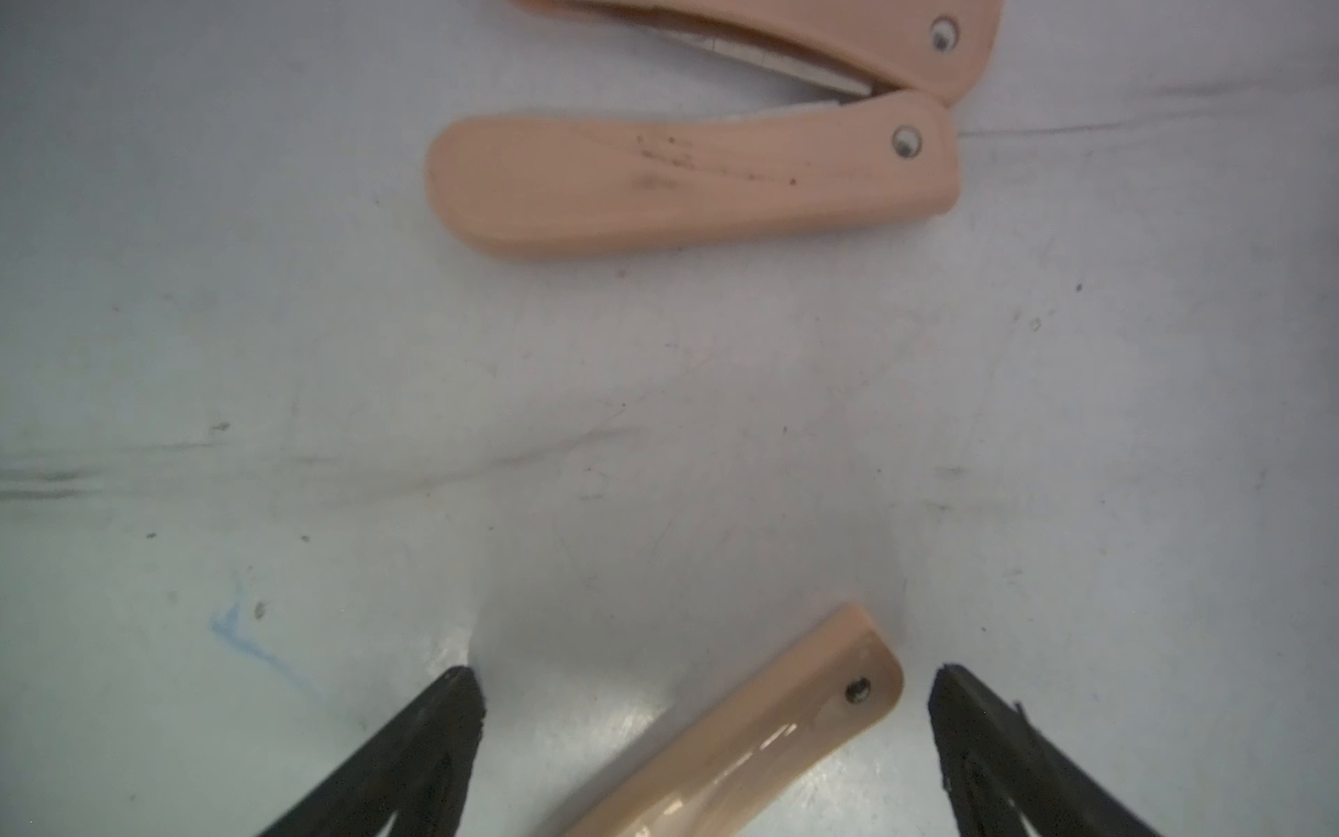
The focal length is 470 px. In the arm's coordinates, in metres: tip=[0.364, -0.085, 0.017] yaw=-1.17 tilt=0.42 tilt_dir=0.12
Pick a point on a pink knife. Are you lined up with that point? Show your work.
Pink knife: pixel (761, 738)
Spot straight below the gripper: (691, 676)
Offset right in the image ≈ 0.014 m
Offset up in the image ≈ -0.013 m
Image right, in the arm's axes = (cos(yaw), sin(yaw)) = (cos(-1.17), sin(-1.17)) = (0.390, -0.921)
Image up, in the arm's axes = (-sin(yaw), cos(yaw)) = (0.921, 0.390)
Move = offset right × image right + offset up × image up = 0.014 × (0.390, -0.921) + (-0.013) × (0.921, 0.390) = (-0.007, -0.018) m
Target = tip + move = (0.364, -0.085) + (-0.007, -0.018) = (0.357, -0.103) m
Length of the move = √((-0.007)² + (-0.018)²) = 0.019 m
Lined up (within 0.02 m)? 0.019 < 0.02, so yes
